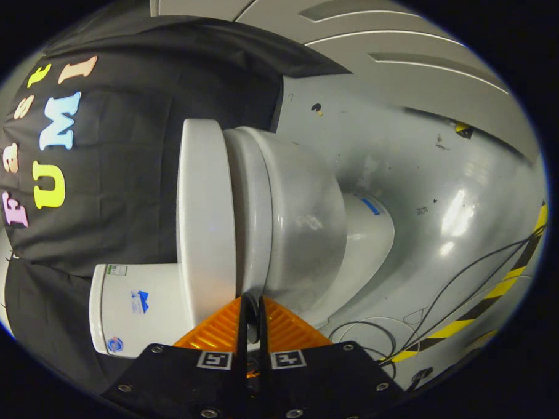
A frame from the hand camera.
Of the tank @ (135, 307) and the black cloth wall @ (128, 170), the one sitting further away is the black cloth wall.
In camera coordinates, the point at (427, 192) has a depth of 39cm.
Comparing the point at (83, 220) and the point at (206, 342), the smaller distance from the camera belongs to the point at (206, 342).
